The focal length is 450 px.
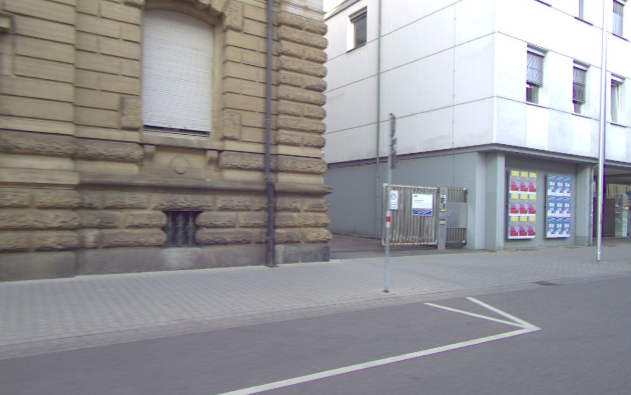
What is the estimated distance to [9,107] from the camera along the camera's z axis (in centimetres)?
784

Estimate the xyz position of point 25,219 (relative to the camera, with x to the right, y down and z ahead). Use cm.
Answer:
(-538, 39, 792)

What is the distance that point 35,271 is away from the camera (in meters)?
8.04

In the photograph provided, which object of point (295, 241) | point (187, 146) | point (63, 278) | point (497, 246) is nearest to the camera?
point (63, 278)

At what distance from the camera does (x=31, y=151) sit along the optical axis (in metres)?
8.08

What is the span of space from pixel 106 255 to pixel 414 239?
1012cm

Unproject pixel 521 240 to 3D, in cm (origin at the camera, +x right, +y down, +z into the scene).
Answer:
(825, 166, 1853)

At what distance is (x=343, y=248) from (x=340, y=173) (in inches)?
372

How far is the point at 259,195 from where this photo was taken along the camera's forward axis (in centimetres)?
1099

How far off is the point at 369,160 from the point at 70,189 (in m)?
15.0

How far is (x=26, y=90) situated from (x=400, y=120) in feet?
48.4

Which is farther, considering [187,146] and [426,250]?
[426,250]

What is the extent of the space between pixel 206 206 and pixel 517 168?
42.7 feet

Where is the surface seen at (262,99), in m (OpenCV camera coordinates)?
(-1.36, -2.36, 11.20)

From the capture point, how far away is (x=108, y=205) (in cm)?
902

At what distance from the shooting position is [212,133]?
422 inches

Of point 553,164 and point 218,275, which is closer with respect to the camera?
point 218,275

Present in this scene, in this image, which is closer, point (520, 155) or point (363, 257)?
point (363, 257)

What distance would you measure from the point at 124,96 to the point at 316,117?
16.0 feet

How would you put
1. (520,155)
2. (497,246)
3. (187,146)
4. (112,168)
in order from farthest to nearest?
(520,155)
(497,246)
(187,146)
(112,168)

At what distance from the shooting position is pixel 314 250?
1171cm

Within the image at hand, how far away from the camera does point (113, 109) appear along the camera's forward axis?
361 inches

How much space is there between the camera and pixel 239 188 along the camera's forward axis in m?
10.7
